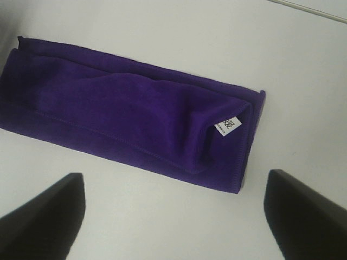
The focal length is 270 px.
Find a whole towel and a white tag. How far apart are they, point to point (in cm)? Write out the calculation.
Whole towel: at (125, 108), depth ≈ 32.0 cm
White tag: at (231, 126), depth ≈ 29.2 cm
Offset in the image plane ≈ 12.1 cm
Depth offset = 32.0 − 29.2 = 2.8 cm
Distance = √(offset in the image plane² + depth offset²) = √(12.1² + 2.8²) = 12.4 cm
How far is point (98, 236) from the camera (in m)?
0.324
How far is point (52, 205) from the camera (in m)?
0.091
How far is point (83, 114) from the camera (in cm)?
33.1
